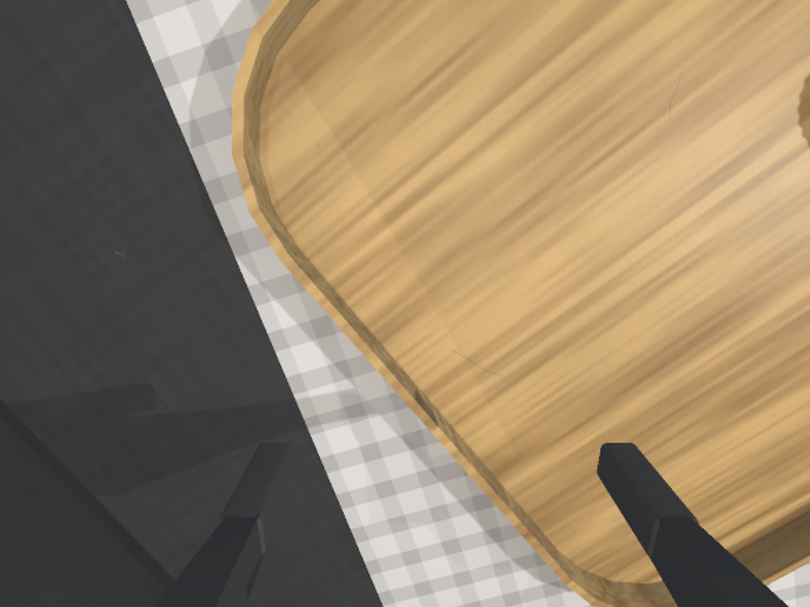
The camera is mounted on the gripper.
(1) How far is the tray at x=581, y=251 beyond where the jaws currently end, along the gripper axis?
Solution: 5.8 centimeters along the approach axis.
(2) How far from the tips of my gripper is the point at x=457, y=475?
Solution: approx 7.6 centimeters
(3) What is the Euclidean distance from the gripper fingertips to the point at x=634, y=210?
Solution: It's 10.6 centimeters.
